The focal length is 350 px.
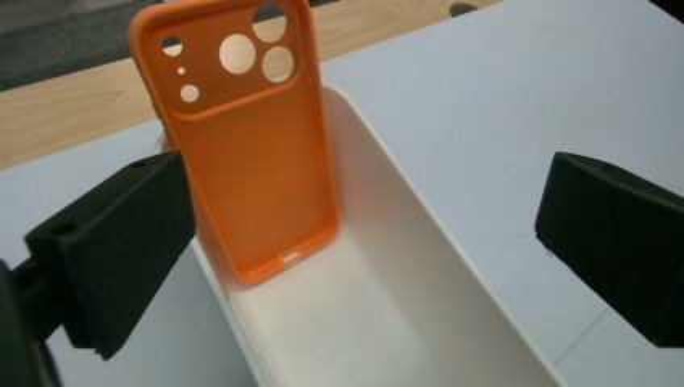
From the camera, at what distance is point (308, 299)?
21.8cm

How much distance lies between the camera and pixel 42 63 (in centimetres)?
105.0

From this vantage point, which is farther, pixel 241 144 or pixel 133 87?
pixel 133 87

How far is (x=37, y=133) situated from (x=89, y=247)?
0.978 ft

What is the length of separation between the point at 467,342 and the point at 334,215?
0.106 metres

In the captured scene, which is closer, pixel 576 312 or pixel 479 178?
pixel 576 312

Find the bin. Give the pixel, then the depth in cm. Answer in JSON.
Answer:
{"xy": [404, 321], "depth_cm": 21.8}

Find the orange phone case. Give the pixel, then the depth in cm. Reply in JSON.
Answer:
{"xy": [242, 137], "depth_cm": 16.9}

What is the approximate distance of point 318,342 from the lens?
207 mm

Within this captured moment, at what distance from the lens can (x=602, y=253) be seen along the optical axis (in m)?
0.071

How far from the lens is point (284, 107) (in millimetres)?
173

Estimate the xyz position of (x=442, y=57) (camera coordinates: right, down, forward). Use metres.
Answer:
(0.102, -0.138, 0.354)

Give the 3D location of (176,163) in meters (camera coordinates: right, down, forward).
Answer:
(-0.039, -0.007, 0.083)

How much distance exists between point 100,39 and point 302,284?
1315mm

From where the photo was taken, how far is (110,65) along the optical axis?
31.3 cm

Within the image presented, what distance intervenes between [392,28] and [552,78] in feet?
0.587

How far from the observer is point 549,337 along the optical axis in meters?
0.230

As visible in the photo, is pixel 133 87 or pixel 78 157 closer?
pixel 78 157

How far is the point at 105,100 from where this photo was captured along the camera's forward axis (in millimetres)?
295
